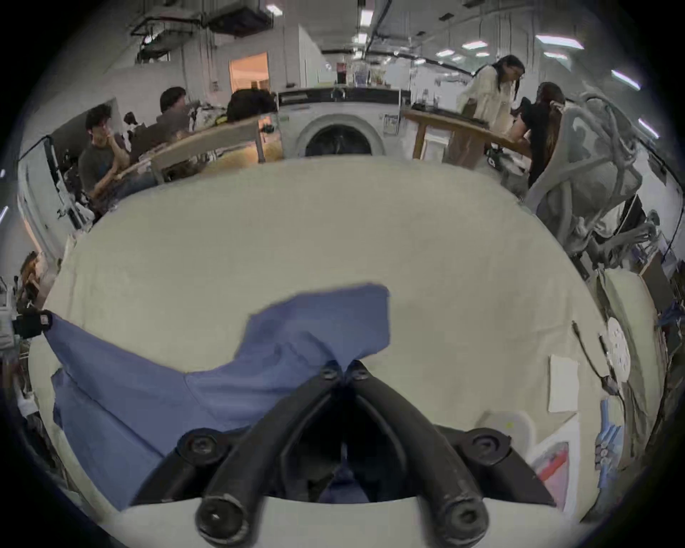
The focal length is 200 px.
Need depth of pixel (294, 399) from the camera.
0.072 metres
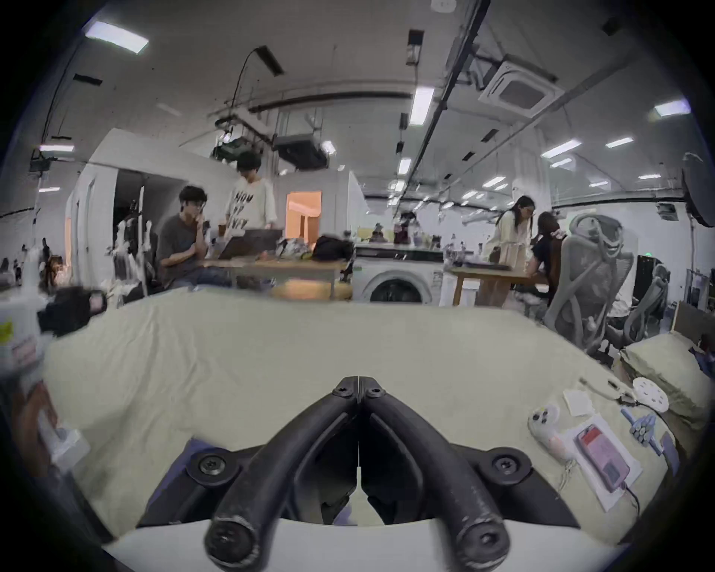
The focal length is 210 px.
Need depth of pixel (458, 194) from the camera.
7.074 metres
